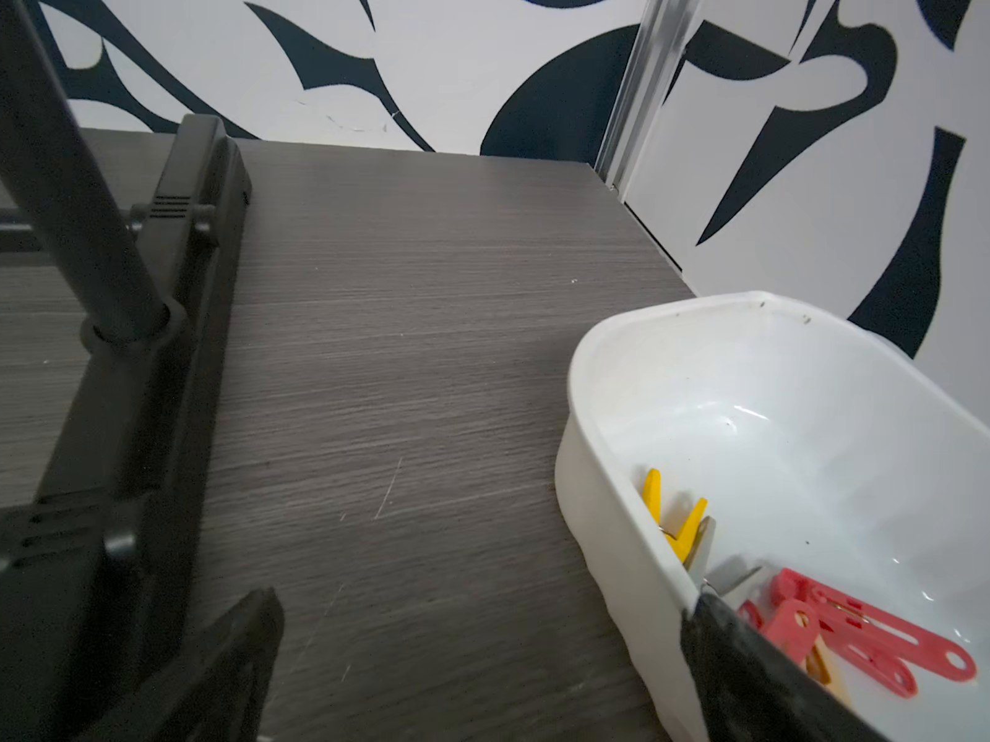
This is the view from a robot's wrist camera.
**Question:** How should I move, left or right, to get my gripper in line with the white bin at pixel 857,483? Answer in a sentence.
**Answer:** In this image, the white bin at pixel 857,483 sits on the gripper's right.

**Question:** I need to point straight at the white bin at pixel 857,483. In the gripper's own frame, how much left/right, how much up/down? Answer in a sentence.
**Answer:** Aligning the claw with the white bin at pixel 857,483 in the gripper frame takes 16.6 cm to the right and 3.9 cm down.

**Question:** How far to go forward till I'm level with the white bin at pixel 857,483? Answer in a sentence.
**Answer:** Ignoring sideways offset, the white bin at pixel 857,483 is ahead of the fingertips along the gripper's pointing direction by 8.9 cm.

